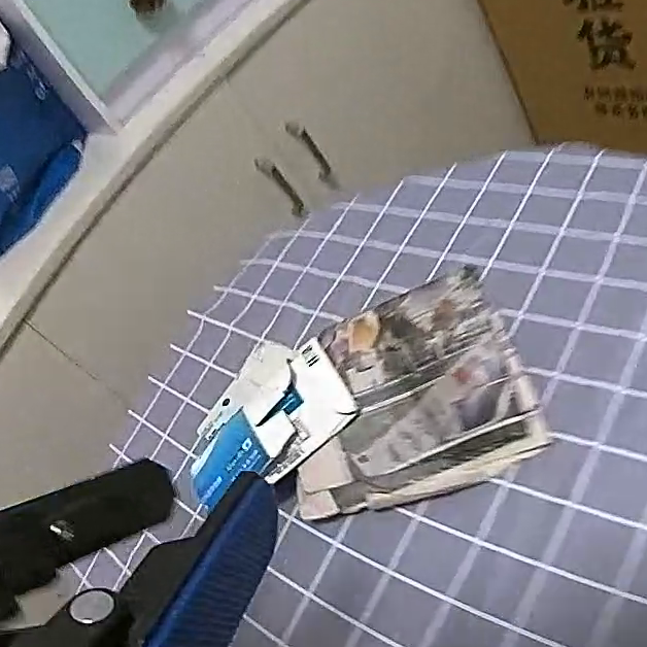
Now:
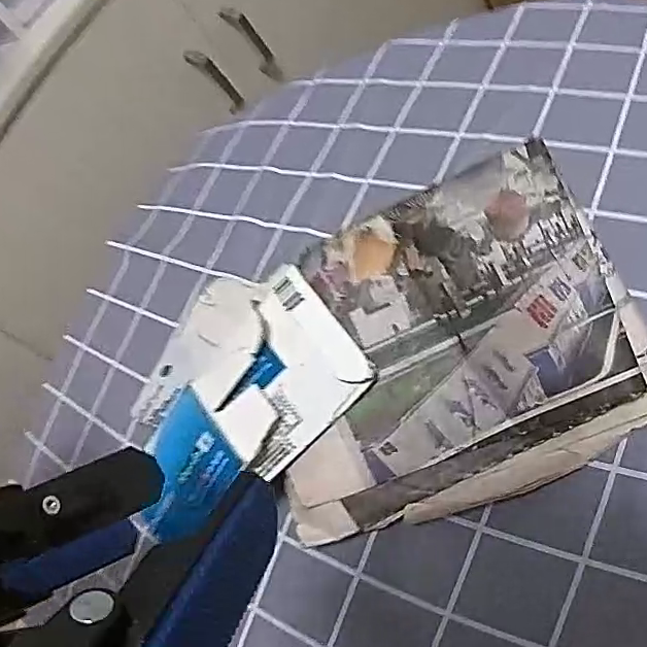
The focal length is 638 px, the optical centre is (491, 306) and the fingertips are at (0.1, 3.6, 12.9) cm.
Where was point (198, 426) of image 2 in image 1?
[243, 434]
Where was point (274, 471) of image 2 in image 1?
[289, 467]
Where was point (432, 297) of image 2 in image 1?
[398, 365]
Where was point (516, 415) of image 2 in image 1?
[445, 443]
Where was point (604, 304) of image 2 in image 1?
[502, 374]
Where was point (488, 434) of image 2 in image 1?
[427, 454]
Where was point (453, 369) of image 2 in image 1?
[408, 411]
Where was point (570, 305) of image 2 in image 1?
[479, 373]
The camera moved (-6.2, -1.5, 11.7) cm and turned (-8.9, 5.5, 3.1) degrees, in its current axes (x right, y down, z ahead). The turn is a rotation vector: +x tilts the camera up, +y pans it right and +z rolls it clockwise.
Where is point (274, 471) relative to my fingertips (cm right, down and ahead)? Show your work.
Same point in image 1: (289, 467)
Lens distortion: significant, but it mostly cancels in the depth
With the camera's turn undone = (289, 467) rotated by (8.9, -5.5, -3.1) degrees = (233, 381)
Parallax in y = 381 − 471 = -90 px
Pixels from centre = 381 − 306 = 75 px
Depth = (focal length × move down − pixels from centre × move ahead) ÷ parallax = (638 × (-1.5) − 75 × 11.7) ÷ (-90) = (-957 − 877.5) ÷ (-90) = -1834.5 ÷ (-90) = 20.4 cm
Right of the camera ≈ -7.4 cm
Down from the camera ≈ 5.7 cm
Offset = (right, down, depth) − fingertips = (-7.4, 5.7, 20.4) − (0.1, 3.6, 12.9) = (-7.5, 2.1, 7.5) cm
Is that point where the fingertips would close? no
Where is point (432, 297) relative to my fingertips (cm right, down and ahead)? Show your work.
Same point in image 1: (398, 365)
Lens distortion: small
With the camera's turn undone = (398, 365) rotated by (8.9, -5.5, -3.1) degrees = (335, 273)
Parallax in x = 335 − 432 = -97 px
Pixels from centre = 335 − 491 = -156 px
Depth = (focal length × move right − pixels from centre × move ahead) ÷ parallax = (638 × (-6.2) − (-156) × 11.7) ÷ (-97) = (-3955.6 − (-1825.2)) ÷ (-97) = -2130.4 ÷ (-97) = 22.0 cm
Right of the camera = (x − centre x) × depth ÷ focal length = (432 − 491) × 22.0 ÷ 638 = -2.0 cm
Down from the camera = (y − centre y) × depth ÷ focal length = (297 − 306) × 22.0 ÷ 638 = -0.3 cm
Offset = (right, down, depth) − fingertips = (-2.0, -0.3, 22.0) − (0.1, 3.6, 12.9) = (-2.1, -3.9, 9.1) cm
Is that point where the fingertips would close? no
